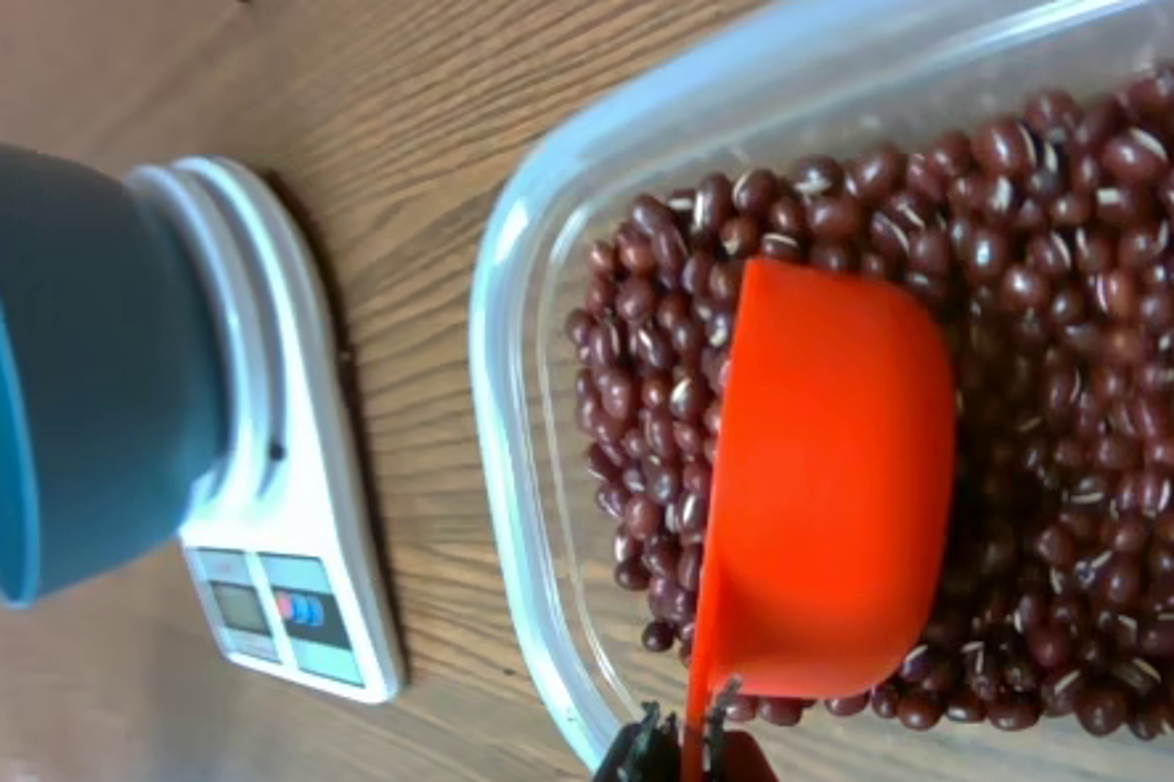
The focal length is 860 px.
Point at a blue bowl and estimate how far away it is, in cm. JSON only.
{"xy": [59, 327], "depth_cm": 25.1}
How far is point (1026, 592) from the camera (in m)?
0.132
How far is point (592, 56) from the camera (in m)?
0.220
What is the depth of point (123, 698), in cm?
62.6
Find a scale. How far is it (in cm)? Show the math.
Location: (276, 539)
Edge pixels: (200, 158), (309, 685)
Span in the image = √((309 − 200)² + (685 − 158)²) = 538 px
Physical span ≈ 21.5 cm
Depth = focal length × physical span / span in the image = 860 × 21.5 / 538 = 34.4 cm
